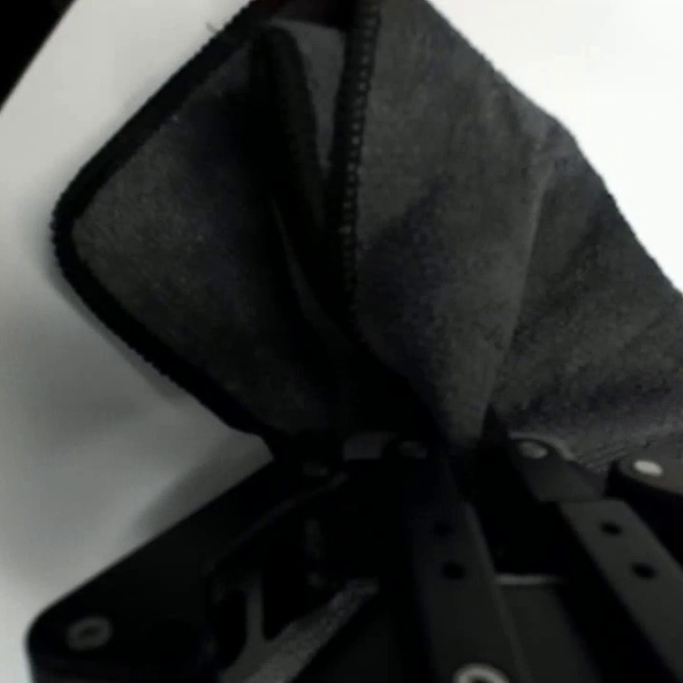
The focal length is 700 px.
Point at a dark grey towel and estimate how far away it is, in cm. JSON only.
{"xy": [349, 245], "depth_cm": 14.0}
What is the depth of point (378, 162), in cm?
14.3
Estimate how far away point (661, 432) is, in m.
0.161
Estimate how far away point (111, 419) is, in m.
0.177
